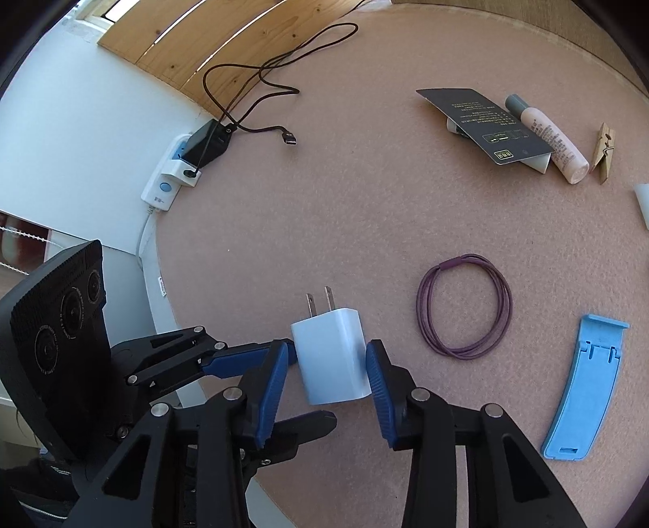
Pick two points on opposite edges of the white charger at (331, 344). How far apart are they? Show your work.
Actual size ~ 3.6 cm
Opposite edges: (296, 352), (363, 338)
Size in the image = sqrt((363 - 296)**2 + (352 - 338)**2) = 68 px
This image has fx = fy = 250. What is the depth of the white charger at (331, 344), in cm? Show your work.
Distance = focal length * actual size / size in the image = 250 * 3.6 / 68 = 13.2 cm
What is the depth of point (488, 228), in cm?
11.3
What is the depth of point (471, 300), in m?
0.112
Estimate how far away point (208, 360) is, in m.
0.133
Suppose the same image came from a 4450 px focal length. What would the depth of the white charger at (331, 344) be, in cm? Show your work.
Distance = focal length * actual size / size in the image = 4450 * 3.6 / 68 = 235.6 cm
